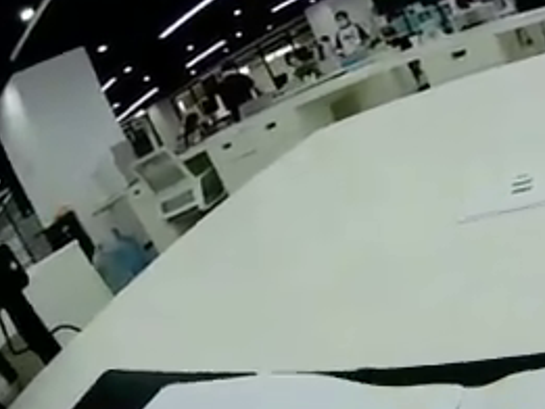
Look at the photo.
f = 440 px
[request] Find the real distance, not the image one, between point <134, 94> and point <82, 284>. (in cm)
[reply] ~446.0 cm.
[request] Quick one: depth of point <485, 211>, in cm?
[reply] ~23.8 cm.
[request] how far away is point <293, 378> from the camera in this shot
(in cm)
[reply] ~18.4 cm.
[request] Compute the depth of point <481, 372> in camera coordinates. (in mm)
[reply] ~130 mm.
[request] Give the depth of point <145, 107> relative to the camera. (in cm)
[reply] ~579.0 cm.
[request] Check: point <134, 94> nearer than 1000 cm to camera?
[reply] Yes.
